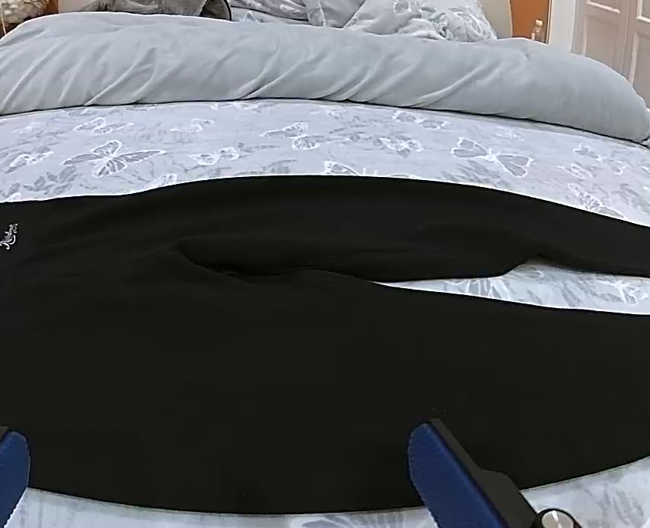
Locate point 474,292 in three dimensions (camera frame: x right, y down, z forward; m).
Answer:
(0.139, 0.024, 0.423)

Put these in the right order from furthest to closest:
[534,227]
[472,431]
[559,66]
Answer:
[559,66] > [534,227] > [472,431]

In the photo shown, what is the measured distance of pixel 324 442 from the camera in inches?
10.57

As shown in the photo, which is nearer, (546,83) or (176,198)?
(176,198)

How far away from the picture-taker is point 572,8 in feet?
6.283

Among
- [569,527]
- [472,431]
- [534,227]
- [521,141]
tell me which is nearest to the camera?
[569,527]

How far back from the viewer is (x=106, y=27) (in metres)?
0.967

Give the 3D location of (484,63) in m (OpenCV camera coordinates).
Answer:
(0.359, -0.419, 0.908)

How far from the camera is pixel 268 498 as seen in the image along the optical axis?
0.781ft

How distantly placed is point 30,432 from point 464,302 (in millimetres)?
345

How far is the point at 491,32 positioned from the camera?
4.538ft

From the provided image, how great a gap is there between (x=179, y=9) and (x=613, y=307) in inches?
48.99

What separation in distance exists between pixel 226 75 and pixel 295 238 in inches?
24.81

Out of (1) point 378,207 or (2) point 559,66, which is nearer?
(1) point 378,207

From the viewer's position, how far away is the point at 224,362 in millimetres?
307

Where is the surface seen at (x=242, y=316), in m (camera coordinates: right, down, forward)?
(-0.060, 0.039, 0.342)

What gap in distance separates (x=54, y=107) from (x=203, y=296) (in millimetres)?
835

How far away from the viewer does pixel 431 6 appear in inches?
51.27

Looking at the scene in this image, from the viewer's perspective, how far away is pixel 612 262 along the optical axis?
0.473 m

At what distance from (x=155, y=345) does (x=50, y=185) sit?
39.5 cm

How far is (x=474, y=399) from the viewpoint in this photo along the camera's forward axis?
30.4cm

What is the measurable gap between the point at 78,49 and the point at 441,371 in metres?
1.011

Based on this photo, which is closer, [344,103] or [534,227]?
[534,227]
